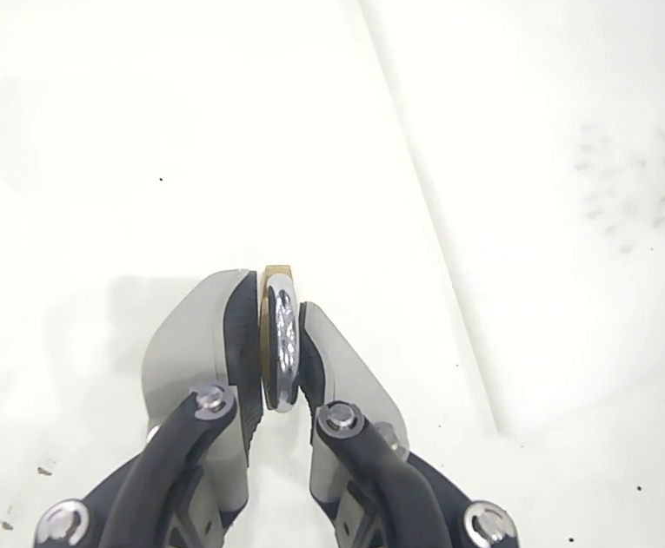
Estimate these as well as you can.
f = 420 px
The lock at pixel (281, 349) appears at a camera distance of 10.9 centimeters.
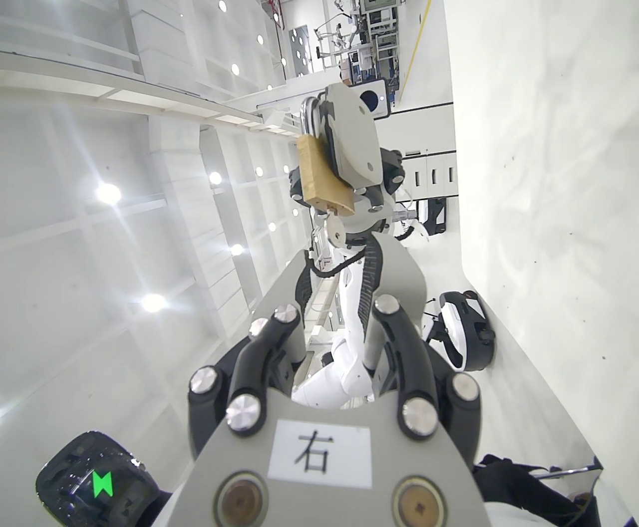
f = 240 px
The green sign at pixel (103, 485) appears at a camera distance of 37.7 centimeters.
